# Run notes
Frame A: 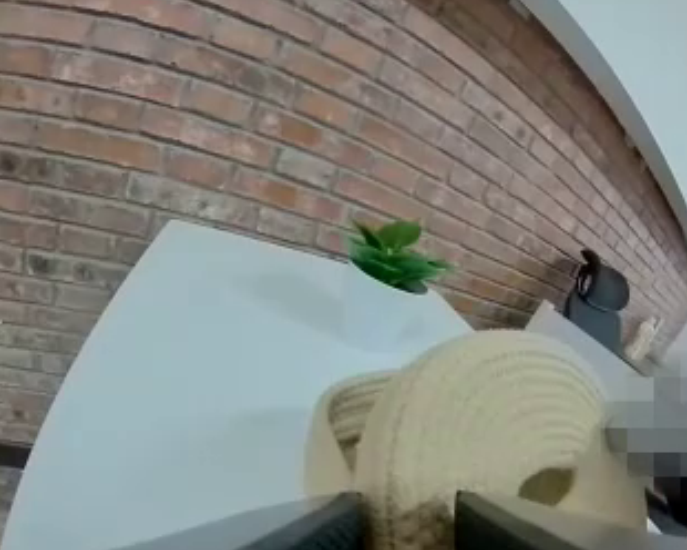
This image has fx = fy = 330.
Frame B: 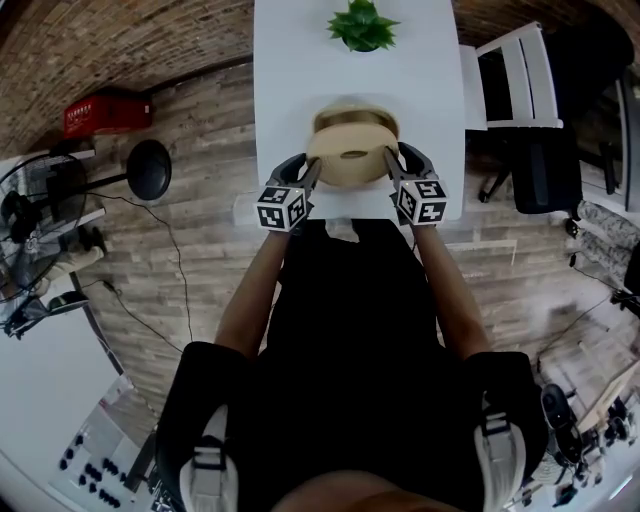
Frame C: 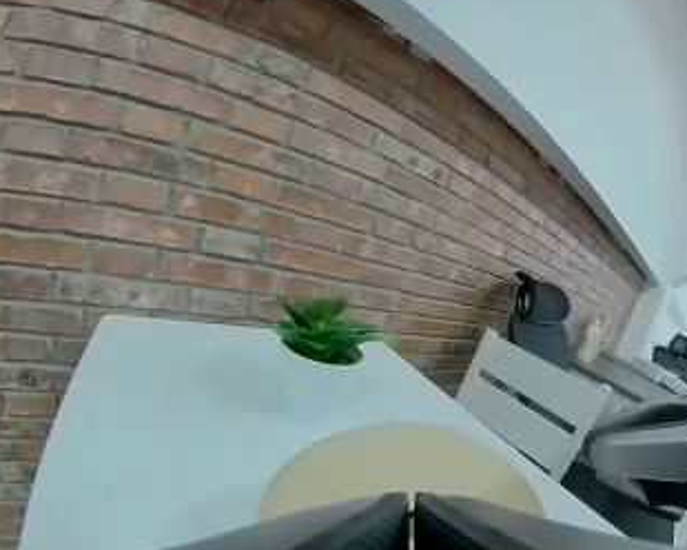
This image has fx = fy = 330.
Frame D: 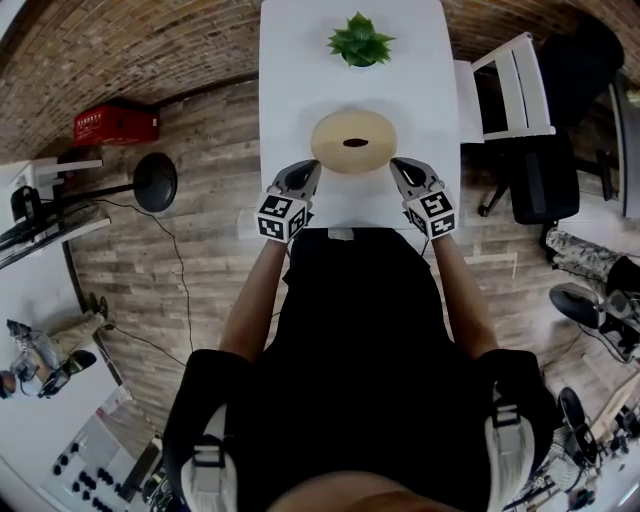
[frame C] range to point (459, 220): 91.4 cm.
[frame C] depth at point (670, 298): 192.1 cm.
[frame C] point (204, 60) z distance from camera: 55.0 cm.
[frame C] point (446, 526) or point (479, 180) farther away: Point (479, 180).
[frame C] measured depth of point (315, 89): 65.1 cm.
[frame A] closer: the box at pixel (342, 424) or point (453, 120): The box at pixel (342, 424).
